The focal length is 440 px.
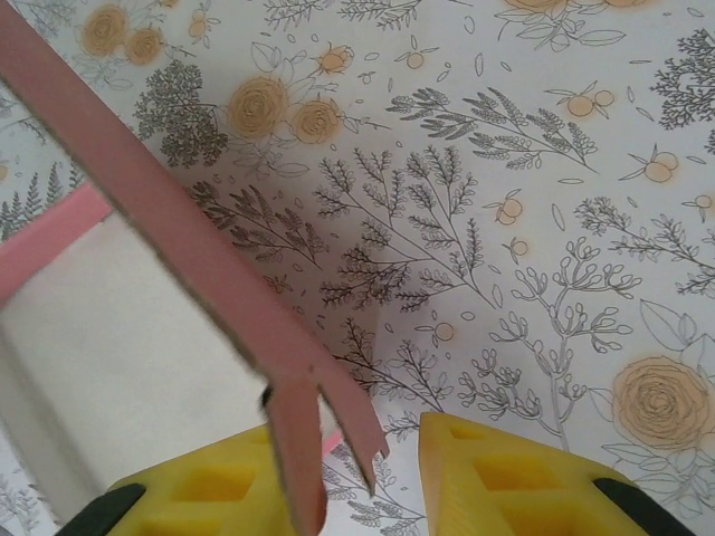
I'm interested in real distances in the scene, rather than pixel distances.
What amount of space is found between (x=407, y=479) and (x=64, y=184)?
0.29 meters

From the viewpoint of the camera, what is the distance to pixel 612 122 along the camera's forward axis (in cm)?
20.8

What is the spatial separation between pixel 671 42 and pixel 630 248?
102 mm

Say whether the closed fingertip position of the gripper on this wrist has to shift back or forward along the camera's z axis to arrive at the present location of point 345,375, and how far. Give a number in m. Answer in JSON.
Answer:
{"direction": "forward", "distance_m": 0.123}

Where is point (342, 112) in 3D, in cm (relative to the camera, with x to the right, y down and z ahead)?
(-1.0, -8.9, 24.8)

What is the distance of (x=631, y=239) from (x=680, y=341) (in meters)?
0.05

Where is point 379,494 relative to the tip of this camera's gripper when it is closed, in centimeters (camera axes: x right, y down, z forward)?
(0.8, 7.6, 12.1)

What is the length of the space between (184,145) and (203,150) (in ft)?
0.05

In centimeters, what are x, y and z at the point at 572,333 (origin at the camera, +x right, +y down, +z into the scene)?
(9.8, 3.0, 20.0)

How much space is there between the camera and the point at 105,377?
252 mm

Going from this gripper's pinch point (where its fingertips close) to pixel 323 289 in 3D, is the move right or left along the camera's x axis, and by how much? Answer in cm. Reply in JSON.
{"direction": "left", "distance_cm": 2.1}

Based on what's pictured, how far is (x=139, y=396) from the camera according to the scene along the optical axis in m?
0.24

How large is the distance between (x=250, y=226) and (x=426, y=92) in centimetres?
12.4

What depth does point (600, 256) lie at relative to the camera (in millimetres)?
201

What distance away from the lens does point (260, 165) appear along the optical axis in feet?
0.85

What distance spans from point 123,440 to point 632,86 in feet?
1.07

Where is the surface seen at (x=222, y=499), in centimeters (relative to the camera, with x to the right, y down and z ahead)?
(-2.3, 3.8, 7.1)

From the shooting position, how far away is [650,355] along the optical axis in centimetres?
19.0

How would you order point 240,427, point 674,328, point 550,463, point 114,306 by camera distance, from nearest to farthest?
point 550,463
point 674,328
point 240,427
point 114,306

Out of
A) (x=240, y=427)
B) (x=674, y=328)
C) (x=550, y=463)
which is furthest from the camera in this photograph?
(x=240, y=427)

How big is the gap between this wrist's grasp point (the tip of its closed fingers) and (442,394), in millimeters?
128

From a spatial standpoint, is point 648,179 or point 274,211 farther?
point 274,211

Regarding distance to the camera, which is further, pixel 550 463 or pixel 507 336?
pixel 507 336

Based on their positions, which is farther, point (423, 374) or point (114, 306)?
point (114, 306)

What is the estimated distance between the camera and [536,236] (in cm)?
21.1

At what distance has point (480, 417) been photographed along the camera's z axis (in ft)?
0.68

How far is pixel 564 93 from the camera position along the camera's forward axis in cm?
21.6
